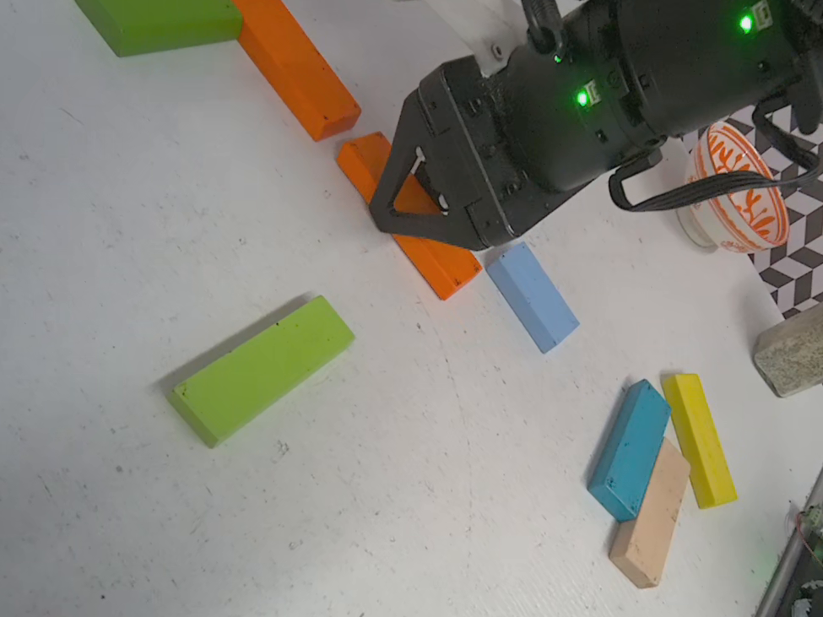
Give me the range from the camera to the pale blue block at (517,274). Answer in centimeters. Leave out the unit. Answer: 34.1
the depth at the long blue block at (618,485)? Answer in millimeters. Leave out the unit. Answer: 329
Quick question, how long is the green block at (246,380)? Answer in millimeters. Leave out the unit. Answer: 76
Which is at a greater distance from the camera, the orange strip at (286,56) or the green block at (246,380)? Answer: orange strip
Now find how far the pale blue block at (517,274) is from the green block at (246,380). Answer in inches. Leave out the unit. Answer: 6.7
